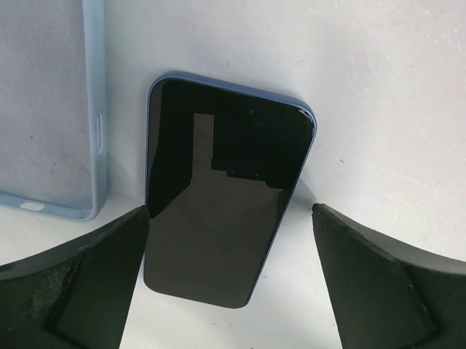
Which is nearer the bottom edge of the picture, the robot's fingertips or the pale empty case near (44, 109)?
The robot's fingertips.
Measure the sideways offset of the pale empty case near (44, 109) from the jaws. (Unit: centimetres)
Left 8.5 cm.
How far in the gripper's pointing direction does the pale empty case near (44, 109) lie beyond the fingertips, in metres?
~0.024 m.
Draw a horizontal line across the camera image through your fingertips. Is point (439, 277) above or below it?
Below.
